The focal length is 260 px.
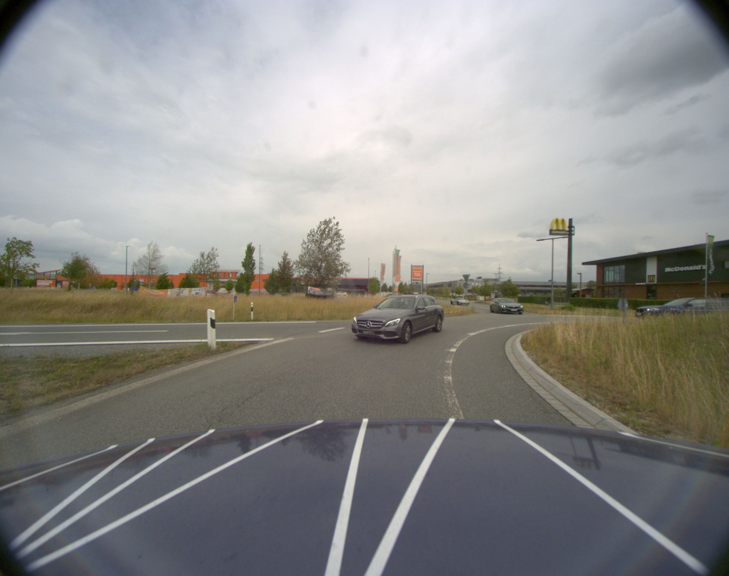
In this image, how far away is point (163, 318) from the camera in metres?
15.9

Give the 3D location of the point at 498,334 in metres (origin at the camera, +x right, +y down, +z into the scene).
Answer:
(5.20, 1.71, 10.07)

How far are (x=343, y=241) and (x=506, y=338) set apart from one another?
2645cm

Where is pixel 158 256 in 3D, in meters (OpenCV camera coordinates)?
(-29.92, -4.88, 36.92)

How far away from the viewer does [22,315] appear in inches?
644

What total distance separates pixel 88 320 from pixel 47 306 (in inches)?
306

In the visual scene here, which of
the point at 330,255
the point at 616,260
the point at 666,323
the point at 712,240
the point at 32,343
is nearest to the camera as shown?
the point at 666,323

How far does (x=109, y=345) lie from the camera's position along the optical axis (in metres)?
7.69

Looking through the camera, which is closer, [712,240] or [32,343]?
[32,343]

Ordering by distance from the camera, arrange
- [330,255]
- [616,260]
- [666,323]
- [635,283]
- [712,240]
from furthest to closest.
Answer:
[616,260] → [635,283] → [712,240] → [330,255] → [666,323]

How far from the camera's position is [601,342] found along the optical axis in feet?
22.4

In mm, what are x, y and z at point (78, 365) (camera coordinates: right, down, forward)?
(-6551, 1698, 5843)

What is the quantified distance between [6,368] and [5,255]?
31238 mm

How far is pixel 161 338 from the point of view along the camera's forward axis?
893cm

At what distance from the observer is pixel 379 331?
7.33m

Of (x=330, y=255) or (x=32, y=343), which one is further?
(x=330, y=255)

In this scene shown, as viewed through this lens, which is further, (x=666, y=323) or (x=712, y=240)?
(x=712, y=240)

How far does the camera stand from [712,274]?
118ft

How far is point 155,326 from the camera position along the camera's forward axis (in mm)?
12214

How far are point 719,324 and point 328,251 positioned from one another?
1140 inches

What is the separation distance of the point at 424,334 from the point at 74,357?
10243 millimetres

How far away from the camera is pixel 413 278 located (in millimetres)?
48649

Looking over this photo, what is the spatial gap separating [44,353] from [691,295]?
65637 mm
